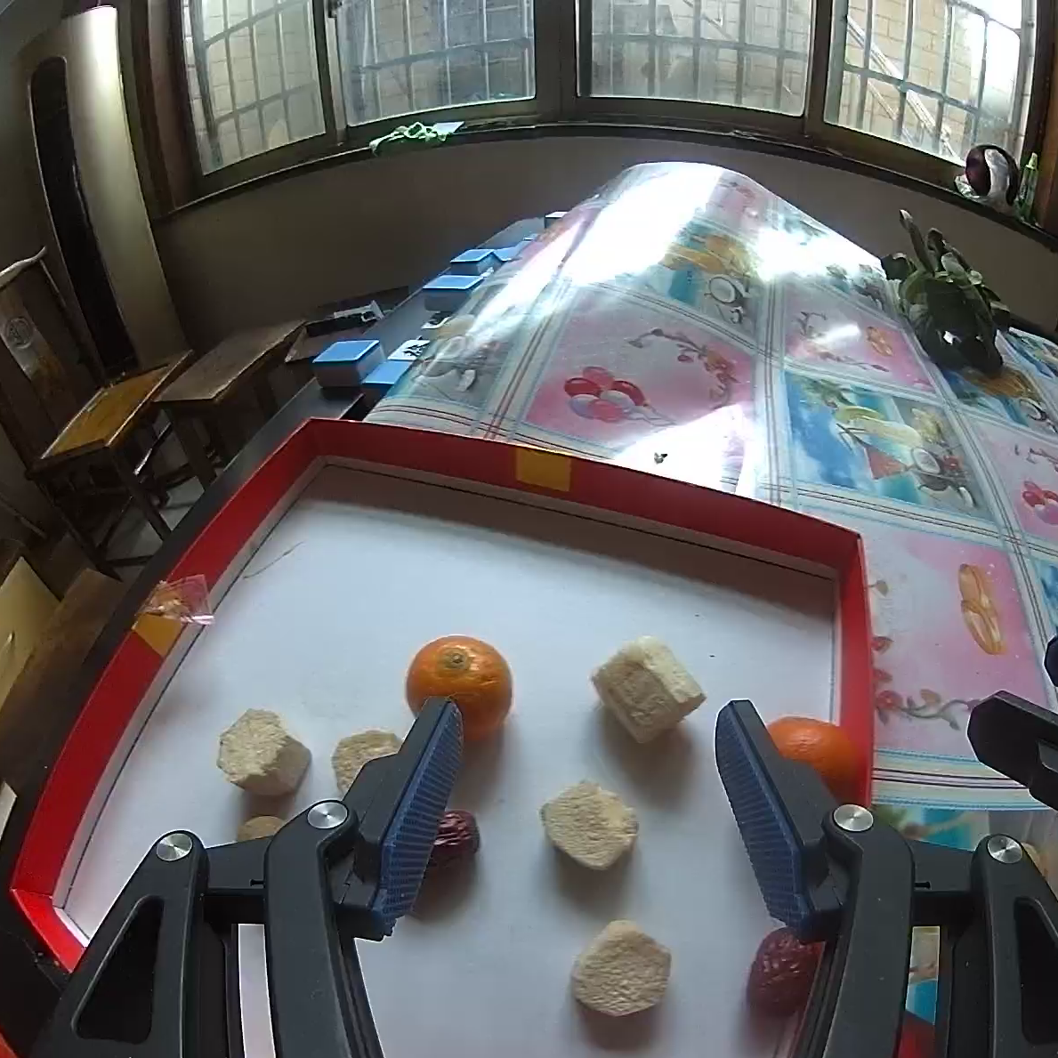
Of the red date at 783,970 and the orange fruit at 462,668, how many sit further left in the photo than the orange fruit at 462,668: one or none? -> None
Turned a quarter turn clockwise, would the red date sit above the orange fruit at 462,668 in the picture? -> No
